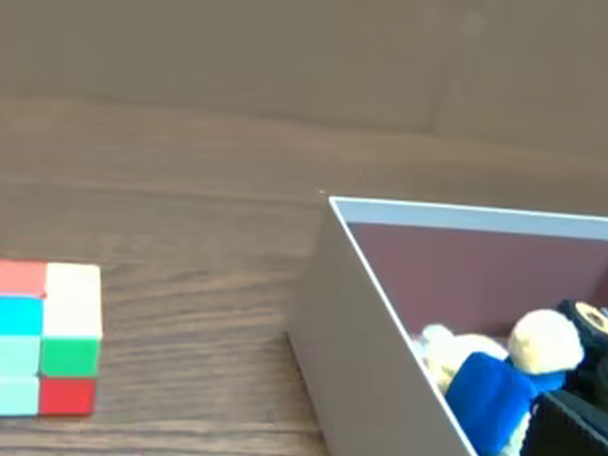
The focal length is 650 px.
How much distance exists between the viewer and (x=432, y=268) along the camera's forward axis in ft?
1.240

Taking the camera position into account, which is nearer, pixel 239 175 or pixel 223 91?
pixel 239 175

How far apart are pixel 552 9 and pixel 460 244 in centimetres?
39.6

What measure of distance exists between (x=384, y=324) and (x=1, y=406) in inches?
6.65

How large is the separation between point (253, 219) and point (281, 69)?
204mm

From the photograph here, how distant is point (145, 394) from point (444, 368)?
144 mm

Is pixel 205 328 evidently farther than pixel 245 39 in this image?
No

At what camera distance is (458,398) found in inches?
11.78

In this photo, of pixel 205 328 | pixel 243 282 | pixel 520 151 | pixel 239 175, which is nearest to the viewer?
pixel 205 328

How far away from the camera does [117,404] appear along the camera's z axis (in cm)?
30.5

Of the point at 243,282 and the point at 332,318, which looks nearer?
the point at 332,318

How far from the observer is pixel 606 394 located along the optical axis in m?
0.311

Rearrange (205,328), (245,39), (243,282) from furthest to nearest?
1. (245,39)
2. (243,282)
3. (205,328)

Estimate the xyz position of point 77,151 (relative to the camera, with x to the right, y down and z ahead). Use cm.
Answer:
(-17.8, -5.9, 49.0)

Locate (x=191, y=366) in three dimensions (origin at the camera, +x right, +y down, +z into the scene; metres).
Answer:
(-0.059, 0.072, 0.339)

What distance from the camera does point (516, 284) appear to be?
15.45 inches

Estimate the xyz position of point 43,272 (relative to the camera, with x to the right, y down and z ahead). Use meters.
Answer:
(-0.121, 0.021, 0.290)

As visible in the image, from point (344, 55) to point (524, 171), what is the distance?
0.694 ft

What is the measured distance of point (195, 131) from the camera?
0.572m

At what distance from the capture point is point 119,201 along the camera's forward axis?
448 millimetres

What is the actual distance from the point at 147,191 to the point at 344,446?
24.7 centimetres

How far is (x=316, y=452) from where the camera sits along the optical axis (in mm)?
315

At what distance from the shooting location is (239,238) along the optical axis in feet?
1.471
